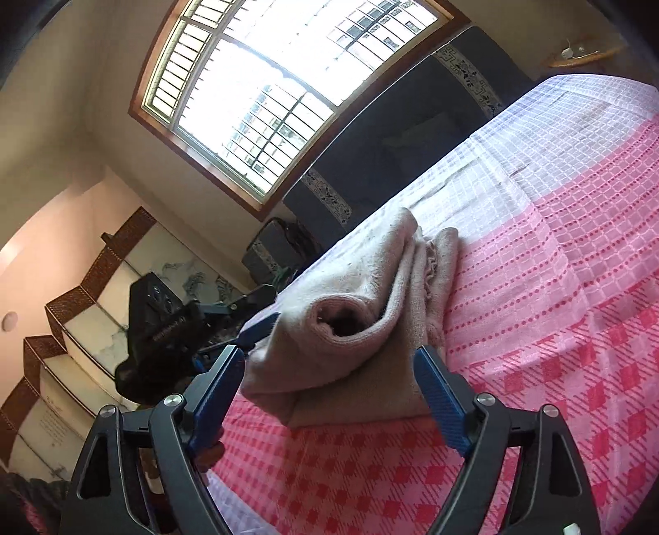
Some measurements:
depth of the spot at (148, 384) Close to 16.6 centimeters.
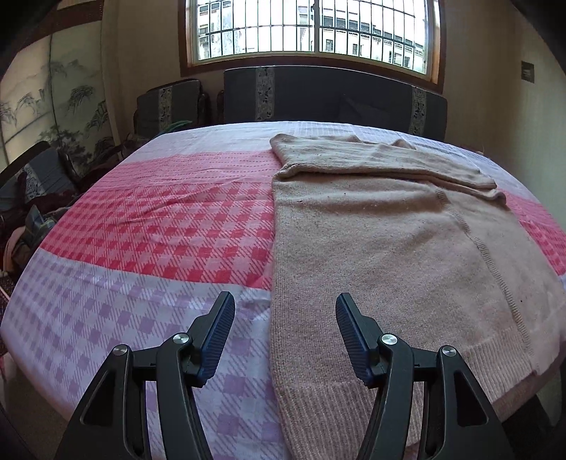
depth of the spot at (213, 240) Close to 19.4 centimeters.
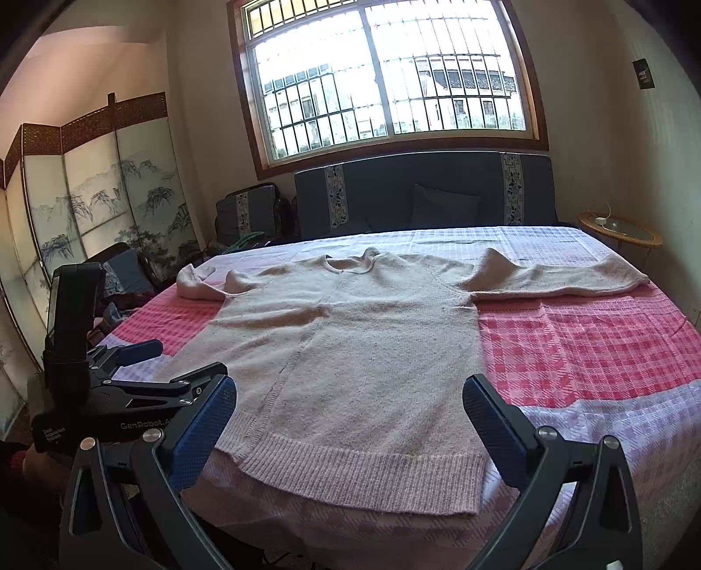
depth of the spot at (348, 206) Close to 149.6 centimeters.
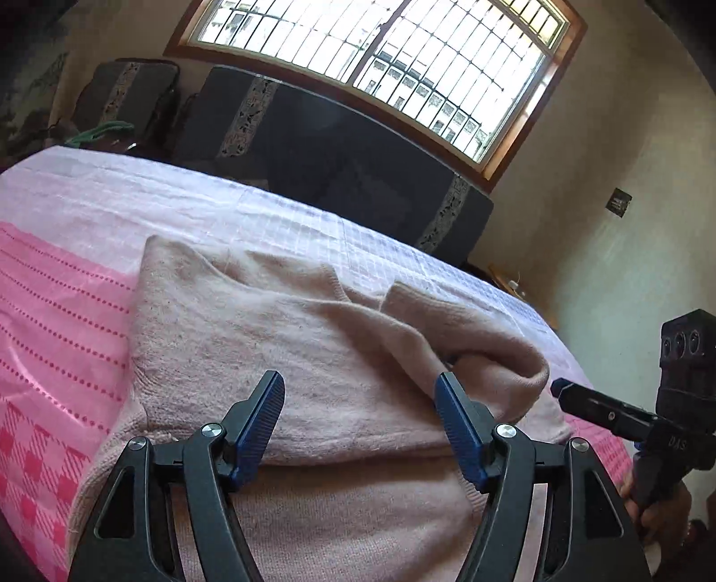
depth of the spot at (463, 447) Close to 7.9 centimeters.
